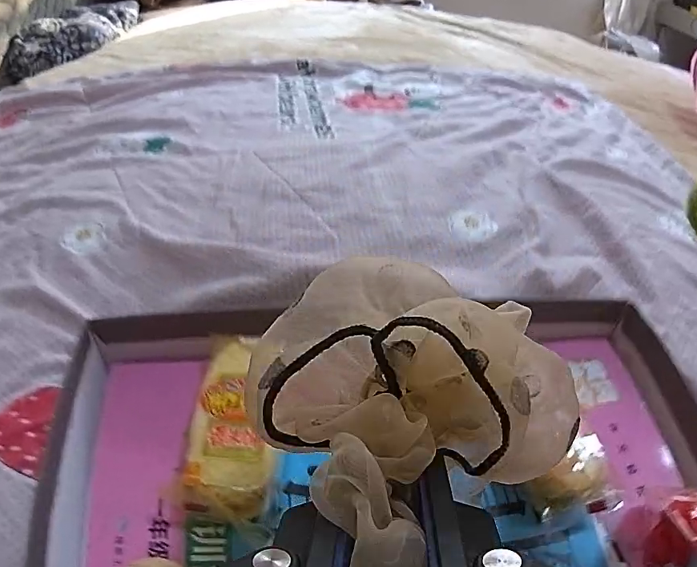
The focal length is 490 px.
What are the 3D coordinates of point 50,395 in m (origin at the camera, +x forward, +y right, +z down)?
(0.223, -0.159, 0.054)

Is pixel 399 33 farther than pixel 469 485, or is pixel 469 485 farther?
pixel 399 33

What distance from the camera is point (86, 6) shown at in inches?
42.86

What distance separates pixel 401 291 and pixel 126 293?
216 millimetres

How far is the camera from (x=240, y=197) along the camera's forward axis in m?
0.352

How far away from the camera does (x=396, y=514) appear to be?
0.290 ft

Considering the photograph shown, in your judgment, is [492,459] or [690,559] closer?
[492,459]

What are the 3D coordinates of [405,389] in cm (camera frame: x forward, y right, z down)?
(10.2, 1.2, 2.2)

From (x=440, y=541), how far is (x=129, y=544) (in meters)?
0.153

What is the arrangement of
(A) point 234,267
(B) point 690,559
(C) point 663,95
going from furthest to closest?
(C) point 663,95 → (A) point 234,267 → (B) point 690,559

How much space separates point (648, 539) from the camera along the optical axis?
0.505 ft

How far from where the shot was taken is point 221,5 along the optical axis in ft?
3.926

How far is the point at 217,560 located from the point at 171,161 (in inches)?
12.65

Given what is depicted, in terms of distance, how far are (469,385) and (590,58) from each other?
4.108 ft

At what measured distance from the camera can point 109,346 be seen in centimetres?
23.1

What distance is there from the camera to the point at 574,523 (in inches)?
7.29

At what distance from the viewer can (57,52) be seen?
2.569ft

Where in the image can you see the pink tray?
(642,354)
